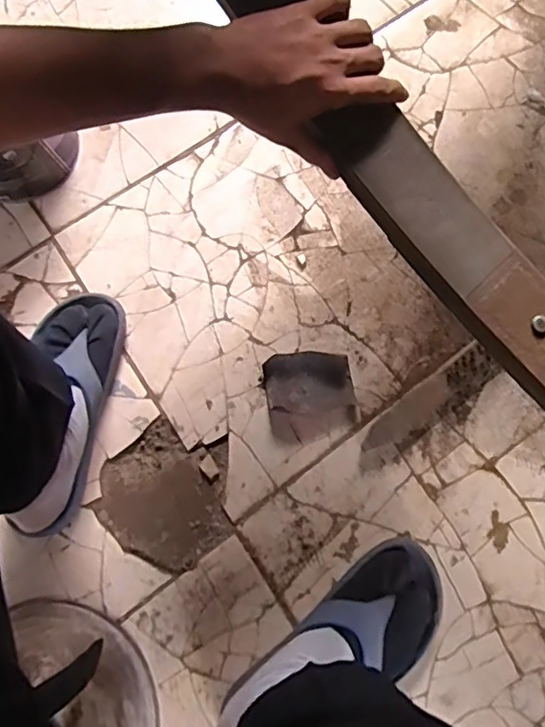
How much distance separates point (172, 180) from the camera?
692mm

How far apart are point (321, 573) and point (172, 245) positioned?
0.400 meters

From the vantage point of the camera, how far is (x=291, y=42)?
0.342 metres

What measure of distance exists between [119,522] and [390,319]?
0.374m

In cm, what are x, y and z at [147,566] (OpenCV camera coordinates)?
(-13.0, 20.2, 65.5)

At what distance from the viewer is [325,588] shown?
64.9 cm

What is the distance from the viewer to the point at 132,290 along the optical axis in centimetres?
68.2

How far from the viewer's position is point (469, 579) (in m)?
0.654

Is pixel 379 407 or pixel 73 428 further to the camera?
pixel 379 407

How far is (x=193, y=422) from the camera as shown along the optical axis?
2.204ft

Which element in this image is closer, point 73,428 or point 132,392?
point 73,428

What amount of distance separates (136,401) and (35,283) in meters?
0.185

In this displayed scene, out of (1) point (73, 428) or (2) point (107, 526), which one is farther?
(2) point (107, 526)

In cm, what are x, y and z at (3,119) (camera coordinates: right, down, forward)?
(-13.6, -12.3, 27.1)

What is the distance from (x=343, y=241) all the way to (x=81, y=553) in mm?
446

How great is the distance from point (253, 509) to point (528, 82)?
24.87 inches

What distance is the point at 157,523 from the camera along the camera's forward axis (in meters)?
0.663

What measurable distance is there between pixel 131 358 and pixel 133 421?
0.232ft

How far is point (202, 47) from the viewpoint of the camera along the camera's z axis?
0.312 metres

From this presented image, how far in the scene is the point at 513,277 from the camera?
1.401 ft

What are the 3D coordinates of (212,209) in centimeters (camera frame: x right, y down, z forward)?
(-7.6, -19.5, 69.2)
